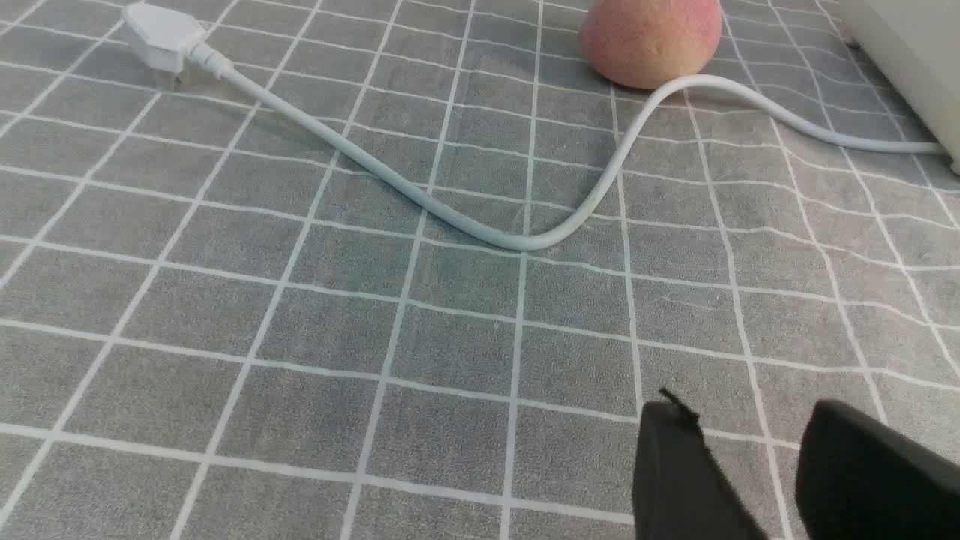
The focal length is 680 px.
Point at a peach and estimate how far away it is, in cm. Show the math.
Location: (648, 38)
Endpoints: (580, 44), (717, 44)
Apparent size = 717 − 580 = 137 px
True size ≈ 7.7 cm
Depth = focal length × true size / apparent size = 680 × 7.7 / 137 = 38.2 cm
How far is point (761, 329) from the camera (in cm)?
28.3
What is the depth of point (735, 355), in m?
0.269
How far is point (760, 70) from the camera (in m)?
0.469
